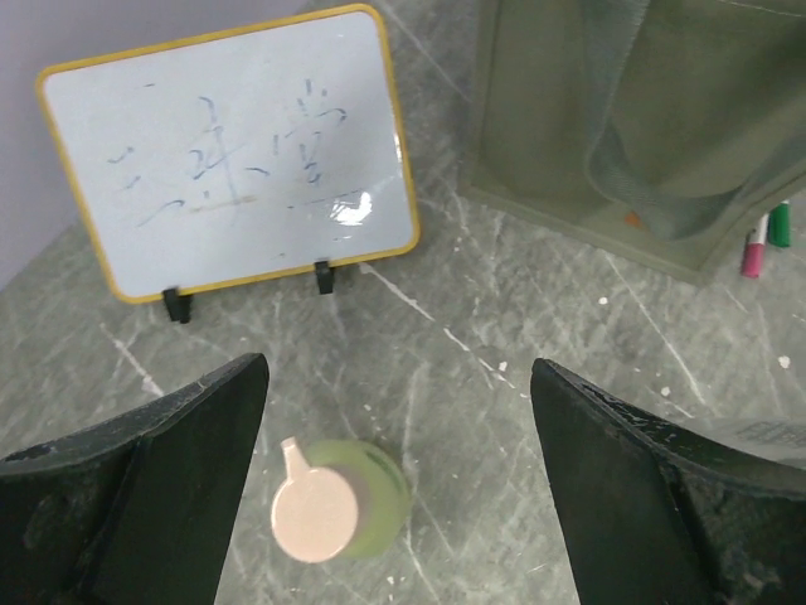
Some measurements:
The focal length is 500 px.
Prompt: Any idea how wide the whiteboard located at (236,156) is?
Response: My estimate is 20.9 centimetres.

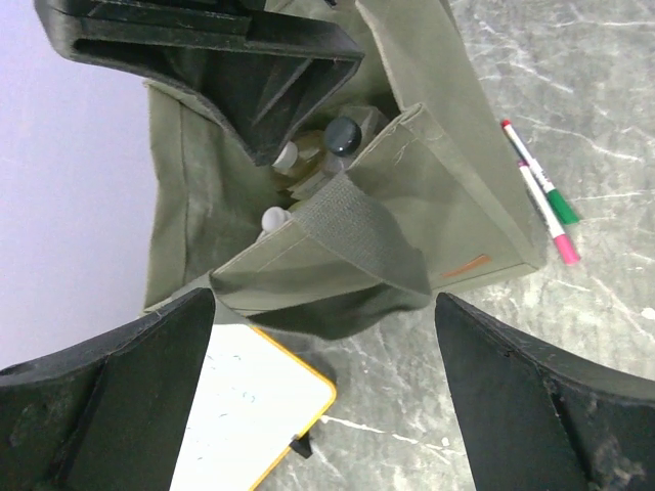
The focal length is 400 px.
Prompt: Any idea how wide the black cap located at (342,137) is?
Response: My estimate is 3.5 centimetres.

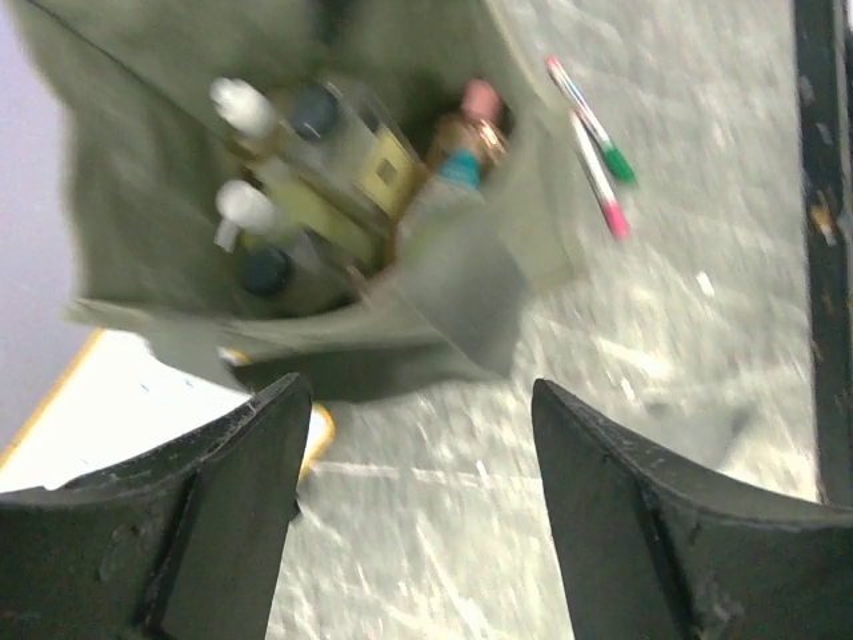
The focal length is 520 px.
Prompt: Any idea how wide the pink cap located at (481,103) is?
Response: My estimate is 3.4 centimetres.

